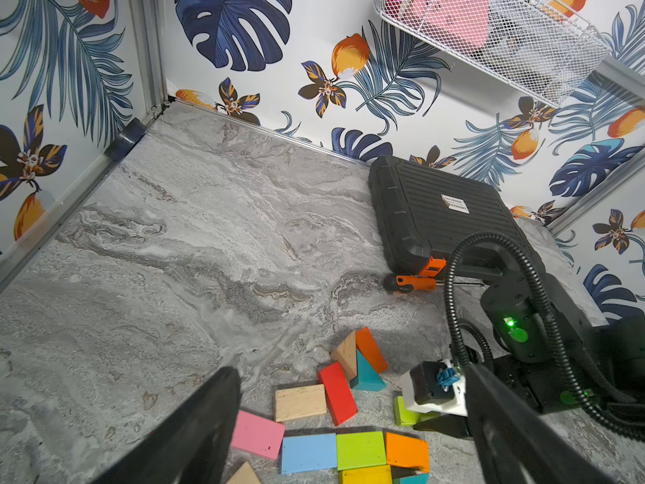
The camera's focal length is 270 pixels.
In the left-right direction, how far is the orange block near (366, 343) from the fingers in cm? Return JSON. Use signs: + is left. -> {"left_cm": -2}
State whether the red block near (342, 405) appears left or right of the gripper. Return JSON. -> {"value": "left"}
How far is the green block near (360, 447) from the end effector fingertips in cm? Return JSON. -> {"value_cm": 29}
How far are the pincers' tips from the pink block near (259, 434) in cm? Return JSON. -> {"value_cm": 26}
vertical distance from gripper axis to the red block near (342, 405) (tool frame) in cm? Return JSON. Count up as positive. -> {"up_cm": -24}
